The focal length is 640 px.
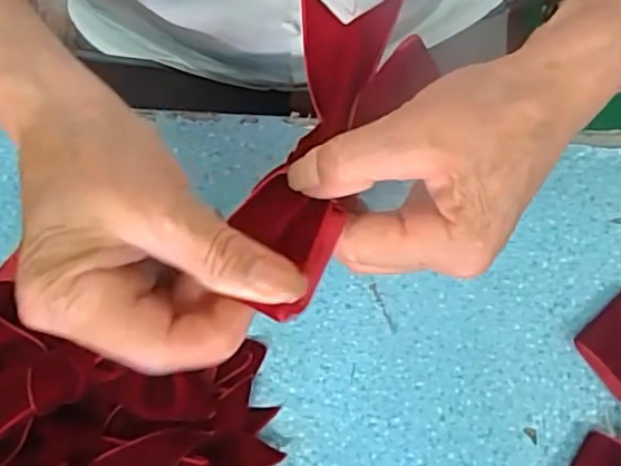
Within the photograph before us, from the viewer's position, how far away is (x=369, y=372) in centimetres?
32.3

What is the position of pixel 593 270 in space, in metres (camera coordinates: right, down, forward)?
(0.139, 0.017, 0.319)

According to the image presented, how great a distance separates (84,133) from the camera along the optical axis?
0.22 m

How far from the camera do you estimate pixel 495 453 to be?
0.32 meters

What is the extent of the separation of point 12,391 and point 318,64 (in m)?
0.19

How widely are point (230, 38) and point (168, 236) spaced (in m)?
0.17

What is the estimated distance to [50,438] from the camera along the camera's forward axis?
0.30 metres

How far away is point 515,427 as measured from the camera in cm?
32.0

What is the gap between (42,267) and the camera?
0.21 metres

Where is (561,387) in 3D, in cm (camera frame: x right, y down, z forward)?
(12.1, 7.3, 32.0)

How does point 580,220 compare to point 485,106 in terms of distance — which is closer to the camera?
point 485,106

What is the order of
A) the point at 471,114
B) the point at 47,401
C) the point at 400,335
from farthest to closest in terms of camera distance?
the point at 400,335, the point at 47,401, the point at 471,114

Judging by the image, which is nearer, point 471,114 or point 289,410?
point 471,114

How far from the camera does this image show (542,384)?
32.0 cm

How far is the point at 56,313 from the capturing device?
0.21 meters

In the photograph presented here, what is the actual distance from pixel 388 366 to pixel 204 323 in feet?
0.42

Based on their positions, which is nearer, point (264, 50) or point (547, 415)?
point (547, 415)

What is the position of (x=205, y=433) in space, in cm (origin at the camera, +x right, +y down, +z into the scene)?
(-4.7, 8.7, 30.4)

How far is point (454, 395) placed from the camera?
12.66 inches

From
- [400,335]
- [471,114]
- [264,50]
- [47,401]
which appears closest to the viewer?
[471,114]

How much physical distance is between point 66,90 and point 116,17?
0.22 meters

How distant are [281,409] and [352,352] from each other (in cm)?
4.3

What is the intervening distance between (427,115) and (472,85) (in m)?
0.02
